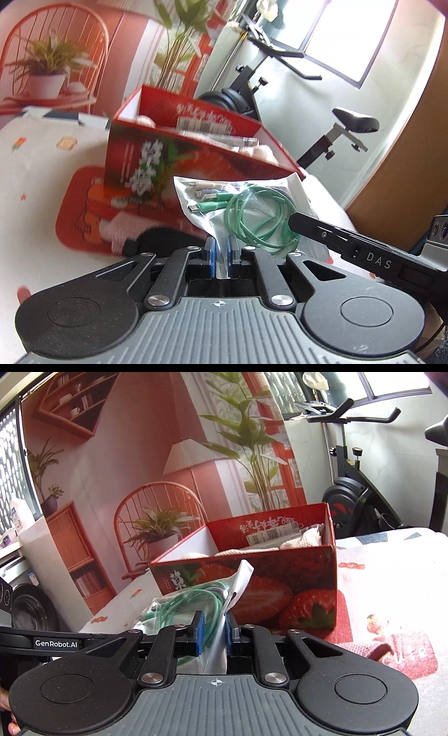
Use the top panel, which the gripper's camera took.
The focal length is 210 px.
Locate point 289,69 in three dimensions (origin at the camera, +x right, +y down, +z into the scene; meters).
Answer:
(0.456, -0.785, 1.168)

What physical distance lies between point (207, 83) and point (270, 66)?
1.583 feet

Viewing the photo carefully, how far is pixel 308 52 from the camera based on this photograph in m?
1.191

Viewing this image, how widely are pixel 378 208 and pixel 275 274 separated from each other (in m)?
0.678

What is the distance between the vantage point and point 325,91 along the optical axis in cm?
105.8

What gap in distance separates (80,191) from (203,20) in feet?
2.837

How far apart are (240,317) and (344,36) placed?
168.1 cm

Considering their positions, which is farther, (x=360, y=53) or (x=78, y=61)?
(x=360, y=53)

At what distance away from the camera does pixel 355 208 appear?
1.967 feet

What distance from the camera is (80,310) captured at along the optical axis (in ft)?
0.151

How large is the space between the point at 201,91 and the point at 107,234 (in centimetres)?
141.4

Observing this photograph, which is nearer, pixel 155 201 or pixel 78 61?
pixel 155 201

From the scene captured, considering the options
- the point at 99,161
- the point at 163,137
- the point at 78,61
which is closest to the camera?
the point at 163,137

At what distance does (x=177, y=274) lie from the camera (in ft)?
0.251

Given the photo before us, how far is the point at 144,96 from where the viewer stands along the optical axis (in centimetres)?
40.3

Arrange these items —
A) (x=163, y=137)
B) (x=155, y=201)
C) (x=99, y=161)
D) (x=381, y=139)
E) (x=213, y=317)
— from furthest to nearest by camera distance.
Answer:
(x=381, y=139) → (x=99, y=161) → (x=155, y=201) → (x=163, y=137) → (x=213, y=317)

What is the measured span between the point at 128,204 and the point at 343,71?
4.914 ft

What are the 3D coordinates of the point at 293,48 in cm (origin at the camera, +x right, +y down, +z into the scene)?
(53.6, -102.0, 120.9)

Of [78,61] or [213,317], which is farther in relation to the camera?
[78,61]

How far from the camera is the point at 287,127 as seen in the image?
1.273m

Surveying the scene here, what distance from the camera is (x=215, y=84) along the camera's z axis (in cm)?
143.6

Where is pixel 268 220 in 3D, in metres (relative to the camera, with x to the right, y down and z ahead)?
(0.042, 0.028, 0.178)

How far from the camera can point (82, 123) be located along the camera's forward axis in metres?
0.415
